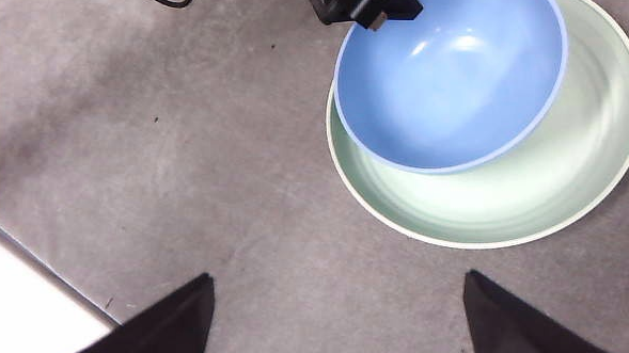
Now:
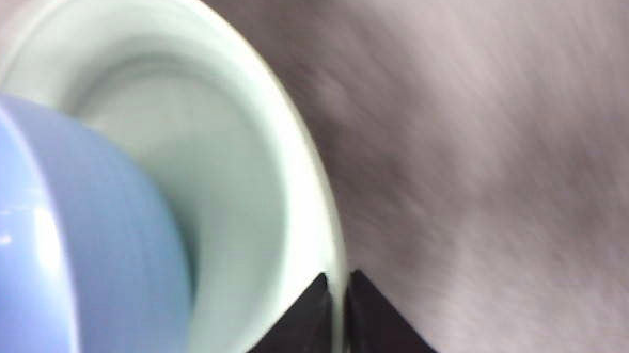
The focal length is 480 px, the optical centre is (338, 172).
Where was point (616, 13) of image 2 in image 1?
out of view
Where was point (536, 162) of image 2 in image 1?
out of view
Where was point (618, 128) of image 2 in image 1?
out of view
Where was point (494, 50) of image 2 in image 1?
out of view
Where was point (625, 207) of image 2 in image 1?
out of view
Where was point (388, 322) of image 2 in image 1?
on the gripper
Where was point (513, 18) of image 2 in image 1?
out of view
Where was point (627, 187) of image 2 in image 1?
out of view
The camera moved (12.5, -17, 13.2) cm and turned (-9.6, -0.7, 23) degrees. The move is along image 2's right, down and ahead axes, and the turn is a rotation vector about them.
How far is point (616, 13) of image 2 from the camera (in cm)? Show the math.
In image 1: out of view, so can't triangulate
Depth by eye ≈ 13.9 cm
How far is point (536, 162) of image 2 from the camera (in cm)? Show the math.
In image 1: out of view, so can't triangulate
Depth by eye ≈ 14.6 cm
